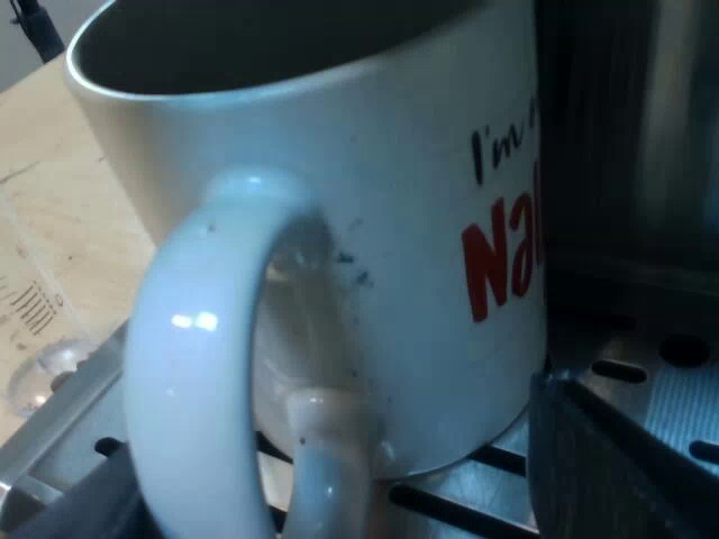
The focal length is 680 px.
Can you tell if the mug at (382, 191) is closer to the camera than point (403, 364)? True or false?
True
How much distance separates the camera from the slotted tray at (662, 393)? Round it. Write numbers in words.
Six inches
Estimate how far from the lens point (88, 93) is. Round it. Write numbers in words.
Four inches
Looking at this photo, what's the depth of point (686, 501)? Round it. Write numbers in words.
Three inches
Say which is nearer to the lens: point (701, 423) or point (404, 222).
Point (404, 222)
dist the mug at (382, 191) to the slotted tray at (662, 393)? Round it. Write numbers in words.
Four inches
